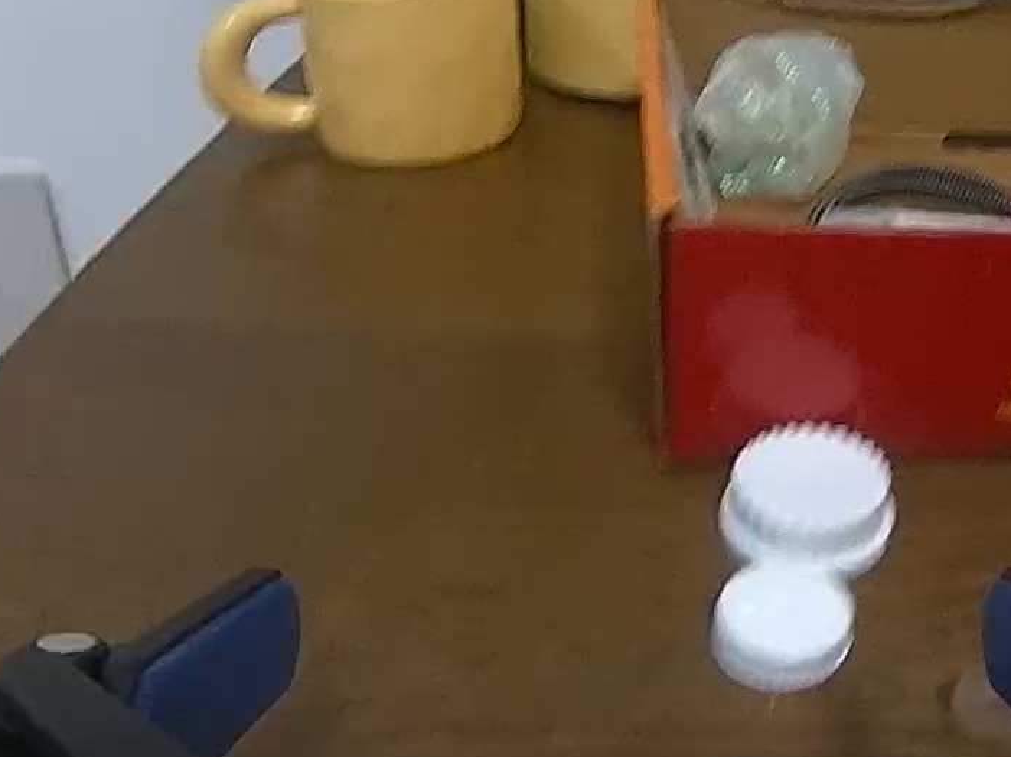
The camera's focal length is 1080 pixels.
| grip width for the smaller cap at [780, 620] | 2.9cm |
| range to the yellow mug | 41.8cm |
| nearer to lens (the cardboard box at [997, 341] / the smaller cap at [780, 620]) | The smaller cap |
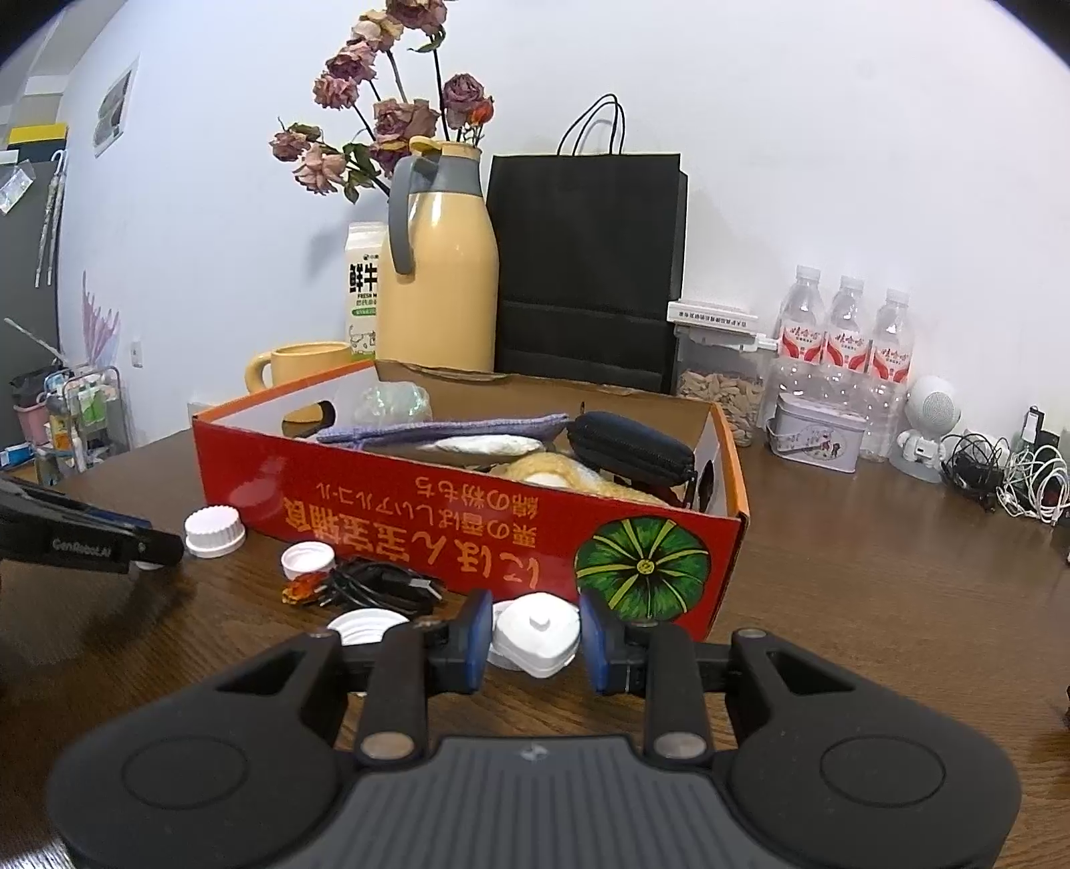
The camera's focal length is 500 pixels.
| grip width for the dark pouch at [607, 442] | 2.9cm |
| range to the purple cloth | 27.2cm |
| nearer to lens (the dark pouch at [607, 442] / the plastic bag at [388, 402]) | The dark pouch |
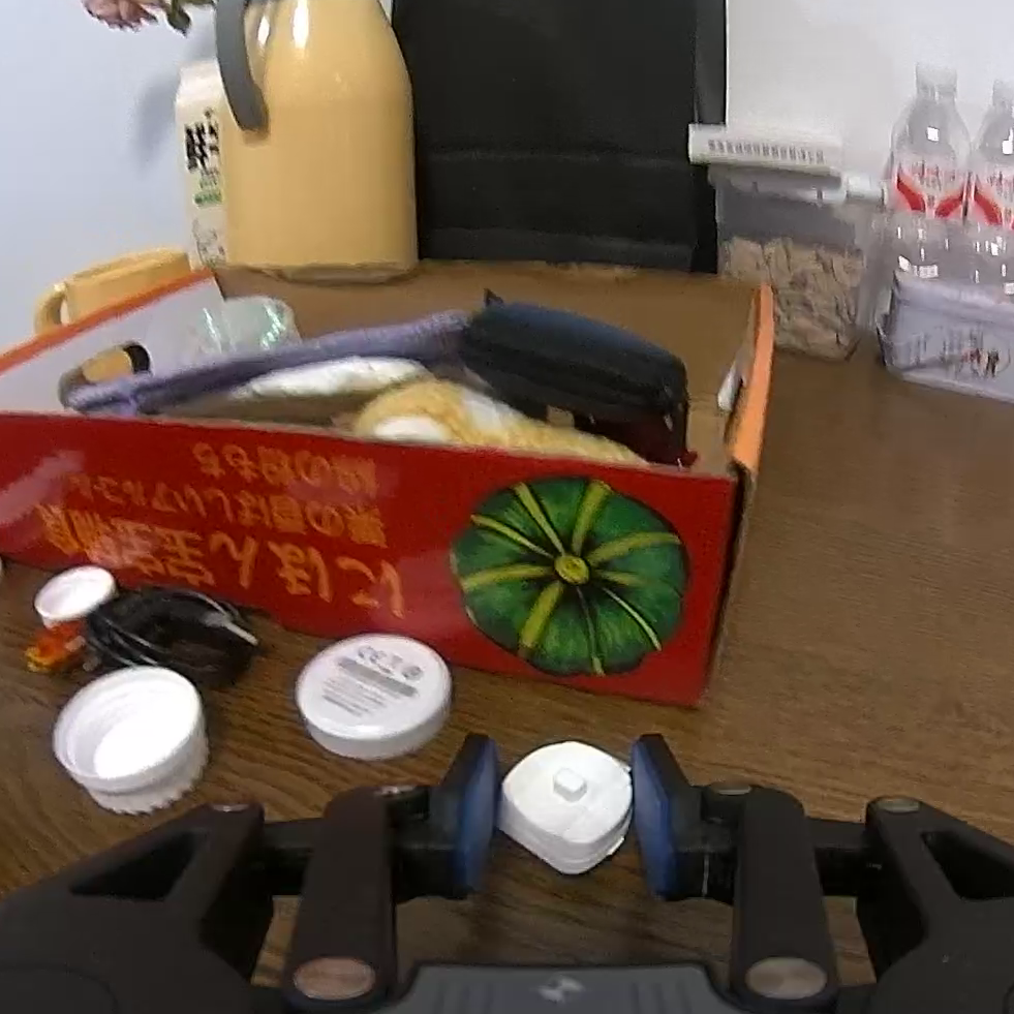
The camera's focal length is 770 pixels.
| range to the dark pouch at [542, 359] | 21.9cm |
| nearer to lens (the box at [335, 531] / the purple cloth) | The box |
